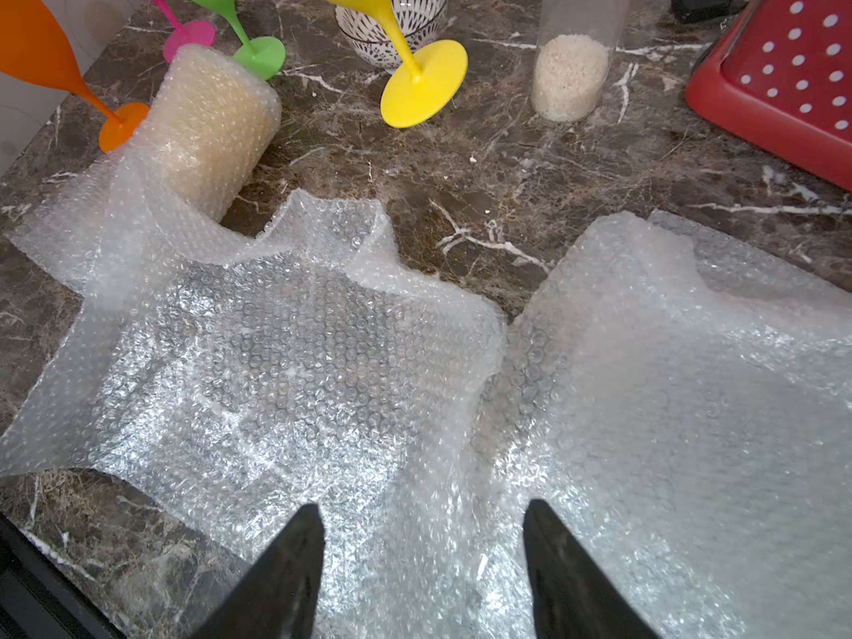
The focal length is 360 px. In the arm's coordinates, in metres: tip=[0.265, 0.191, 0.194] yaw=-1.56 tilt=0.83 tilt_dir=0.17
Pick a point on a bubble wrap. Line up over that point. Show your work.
Bubble wrap: pixel (709, 407)
Going straight down, the gripper lands at: (464, 483)
Error right in the picture ≈ 0.173 m
Error up in the picture ≈ 0.049 m
Picture right, in the arm's axes = (cos(yaw), sin(yaw)) = (cos(-1.56), sin(-1.56)) = (0.011, -1.000)
Picture up, in the arm's axes = (-sin(yaw), cos(yaw)) = (1.000, 0.011)
Move = error right × picture right + error up × picture up = 0.173 × (0.011, -1.000) + 0.049 × (1.000, 0.011) = (0.051, -0.172) m
Target = tip + move = (0.265, 0.191) + (0.051, -0.172) = (0.316, 0.019) m
Distance to move = √(0.051² + (-0.172)²) = 0.179 m
Lined up to begin with (within 0.02 m)? 0.179 ≥ 0.02, so no
